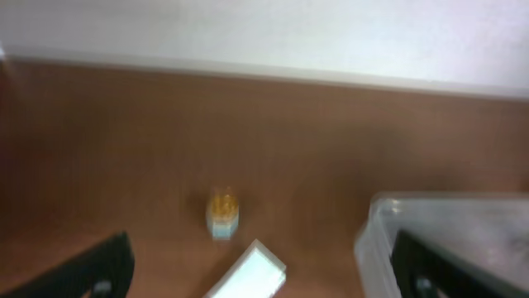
A grasp on the small gold-lidded jar @ (223, 206) requires a jaw opening of about 0.040 m.
The range from the camera to the small gold-lidded jar @ (223, 206) is 0.347 m.
